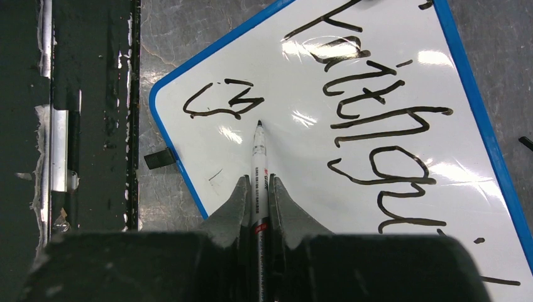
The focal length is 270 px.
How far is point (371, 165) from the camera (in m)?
0.174
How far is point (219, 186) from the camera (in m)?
0.223
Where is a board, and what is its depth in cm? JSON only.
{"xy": [341, 69], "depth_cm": 16.5}
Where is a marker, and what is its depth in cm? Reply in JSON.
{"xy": [259, 170], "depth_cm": 14.6}
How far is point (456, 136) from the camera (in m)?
0.153
